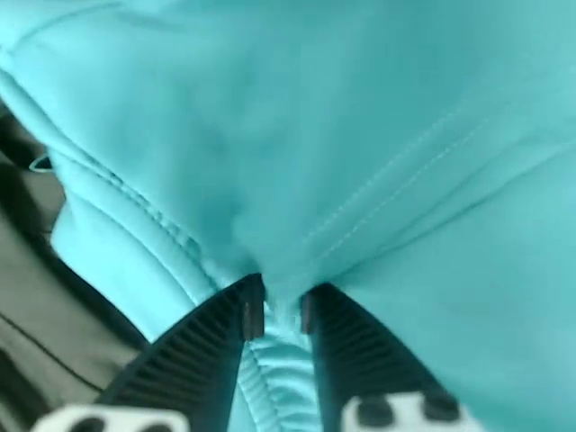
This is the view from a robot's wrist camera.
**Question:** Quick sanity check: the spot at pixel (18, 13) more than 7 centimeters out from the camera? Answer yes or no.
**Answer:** yes

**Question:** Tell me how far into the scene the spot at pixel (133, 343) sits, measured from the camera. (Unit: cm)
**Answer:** 12.5 centimeters

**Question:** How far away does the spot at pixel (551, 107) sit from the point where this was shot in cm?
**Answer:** 10.6 centimeters

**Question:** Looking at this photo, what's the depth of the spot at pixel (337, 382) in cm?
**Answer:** 8.6 centimeters

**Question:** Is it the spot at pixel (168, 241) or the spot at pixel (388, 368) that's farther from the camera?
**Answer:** the spot at pixel (168, 241)

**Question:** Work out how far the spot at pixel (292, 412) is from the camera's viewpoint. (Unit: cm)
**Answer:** 13.5 centimeters

